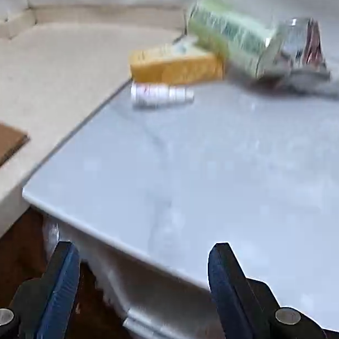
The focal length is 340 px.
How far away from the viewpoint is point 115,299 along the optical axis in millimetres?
497

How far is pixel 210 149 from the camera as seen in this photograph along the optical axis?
0.334 m

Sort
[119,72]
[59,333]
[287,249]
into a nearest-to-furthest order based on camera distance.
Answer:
1. [59,333]
2. [287,249]
3. [119,72]

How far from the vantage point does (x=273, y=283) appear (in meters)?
0.233

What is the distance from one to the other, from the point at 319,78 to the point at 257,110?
0.089m

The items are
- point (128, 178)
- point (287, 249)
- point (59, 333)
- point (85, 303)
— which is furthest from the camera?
point (85, 303)

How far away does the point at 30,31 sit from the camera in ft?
2.136

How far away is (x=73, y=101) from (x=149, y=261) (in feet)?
0.835

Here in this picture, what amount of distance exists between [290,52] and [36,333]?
1.312 ft

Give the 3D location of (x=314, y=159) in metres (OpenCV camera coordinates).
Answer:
(0.142, -0.010, 0.312)

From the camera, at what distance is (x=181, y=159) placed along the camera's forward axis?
0.329 m

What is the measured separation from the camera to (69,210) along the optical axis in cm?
29.7

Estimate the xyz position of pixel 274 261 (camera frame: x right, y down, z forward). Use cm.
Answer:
(8.1, 7.0, 24.5)

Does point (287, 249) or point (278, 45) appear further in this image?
point (278, 45)

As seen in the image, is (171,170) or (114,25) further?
(114,25)

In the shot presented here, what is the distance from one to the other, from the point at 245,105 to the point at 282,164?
0.320 ft

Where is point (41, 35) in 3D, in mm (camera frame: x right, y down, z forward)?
(-257, -274, 621)

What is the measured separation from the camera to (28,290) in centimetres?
8.5

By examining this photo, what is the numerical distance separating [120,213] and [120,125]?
0.120m

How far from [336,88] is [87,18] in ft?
1.619

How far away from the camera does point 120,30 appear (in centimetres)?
57.4

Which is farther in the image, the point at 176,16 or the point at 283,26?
the point at 176,16

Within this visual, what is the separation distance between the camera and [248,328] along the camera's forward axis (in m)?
0.076
